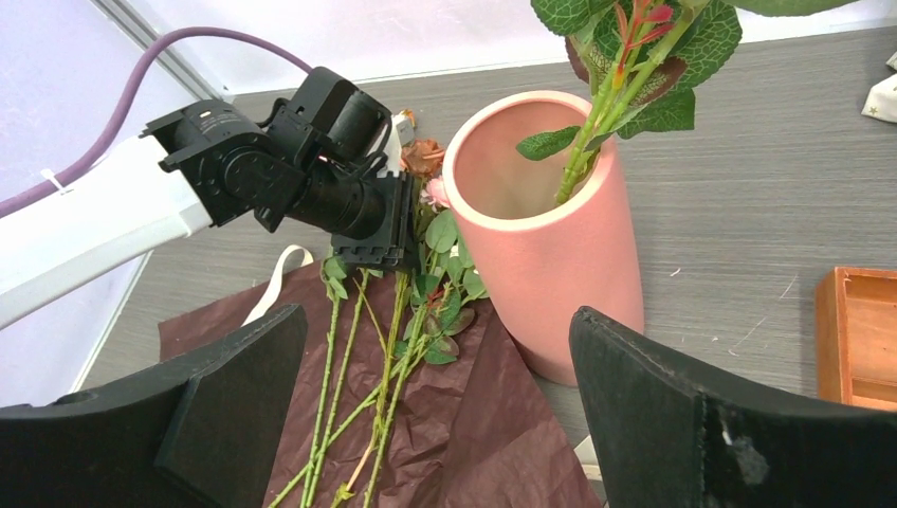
Query: Suppose the vase seen at (552, 253) stays put and the stem seen at (337, 391) gets nudged away from it. Seen from the camera, does the stem seen at (337, 391) slide right or left?
A) left
B) right
Result: A)
Query: Reading the image from its top edge downward, does the stem seen at (337, 391) come after the flower seen at (431, 193)?
A) yes
B) no
Result: A)
Query: In pixel coordinates where y counts downward from the top row, which of the stem seen at (337, 391) or the flower seen at (431, 193) has the larger y value?
A) the stem
B) the flower
Result: A)
Query: Horizontally in the camera view, the space between the stem seen at (337, 391) and the vase seen at (552, 253) lies on which side of the stem seen at (337, 391), right or left?
A) left
B) right
Result: B)
